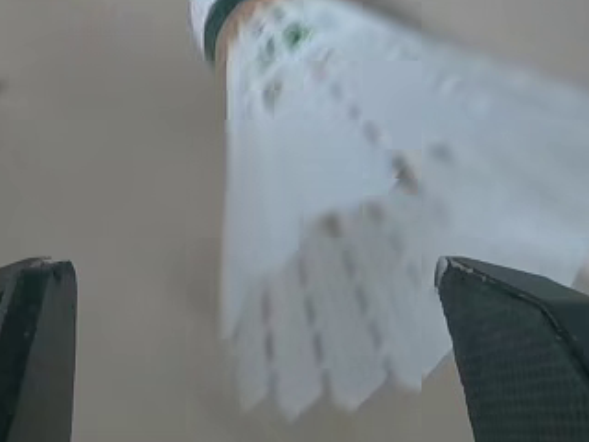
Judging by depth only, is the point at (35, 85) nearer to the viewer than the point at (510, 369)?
no
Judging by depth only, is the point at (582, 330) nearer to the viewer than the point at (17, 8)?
yes
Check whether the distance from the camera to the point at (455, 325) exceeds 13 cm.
no
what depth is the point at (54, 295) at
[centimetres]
~8.1 cm
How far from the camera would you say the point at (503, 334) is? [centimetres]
~8.7 cm
